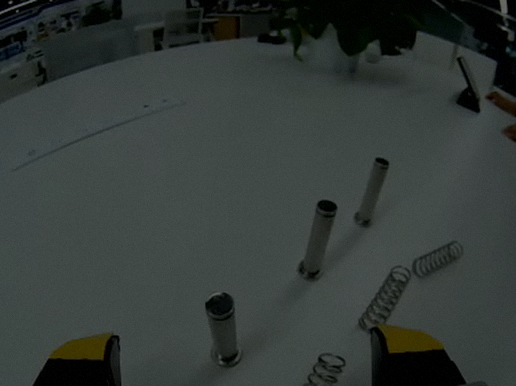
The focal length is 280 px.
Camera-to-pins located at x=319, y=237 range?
About 16 centimetres from the camera.

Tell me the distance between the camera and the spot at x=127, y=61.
I'd say 78 centimetres.

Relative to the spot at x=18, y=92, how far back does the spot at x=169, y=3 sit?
Close to 282 centimetres.

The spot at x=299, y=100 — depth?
The camera is 46 centimetres from the spot at x=299, y=100.

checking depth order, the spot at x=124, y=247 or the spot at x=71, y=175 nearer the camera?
It's the spot at x=124, y=247.

